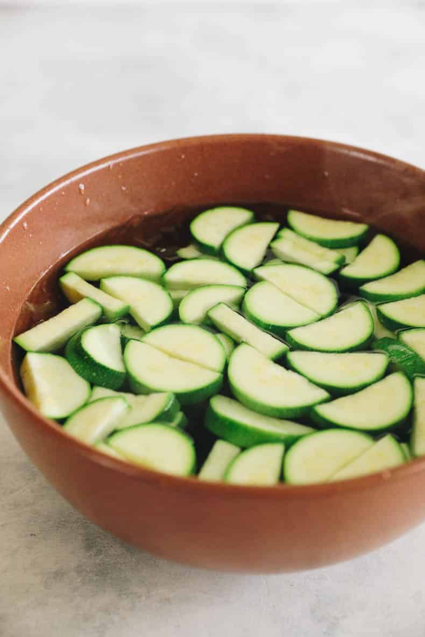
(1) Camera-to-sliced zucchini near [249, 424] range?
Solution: ~563 mm.
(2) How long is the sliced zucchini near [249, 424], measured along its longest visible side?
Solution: ~50 mm.
